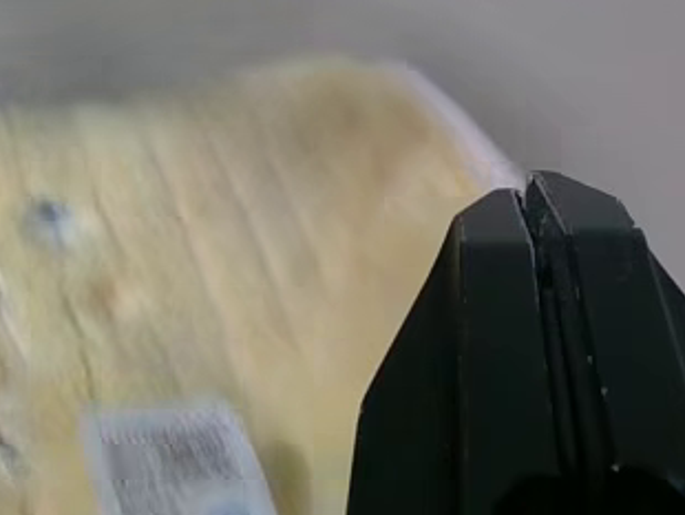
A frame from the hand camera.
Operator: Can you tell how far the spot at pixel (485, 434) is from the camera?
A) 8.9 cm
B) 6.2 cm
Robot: B) 6.2 cm
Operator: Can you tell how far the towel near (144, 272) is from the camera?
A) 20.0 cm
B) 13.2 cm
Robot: A) 20.0 cm
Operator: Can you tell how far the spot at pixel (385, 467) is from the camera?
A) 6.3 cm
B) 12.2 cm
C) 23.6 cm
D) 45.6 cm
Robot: A) 6.3 cm
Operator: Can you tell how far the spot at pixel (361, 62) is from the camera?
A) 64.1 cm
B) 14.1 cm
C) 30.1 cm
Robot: C) 30.1 cm
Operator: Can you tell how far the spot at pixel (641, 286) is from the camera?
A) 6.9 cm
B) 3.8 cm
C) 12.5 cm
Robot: A) 6.9 cm
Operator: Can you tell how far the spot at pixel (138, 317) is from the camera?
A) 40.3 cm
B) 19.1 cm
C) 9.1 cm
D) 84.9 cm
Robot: B) 19.1 cm
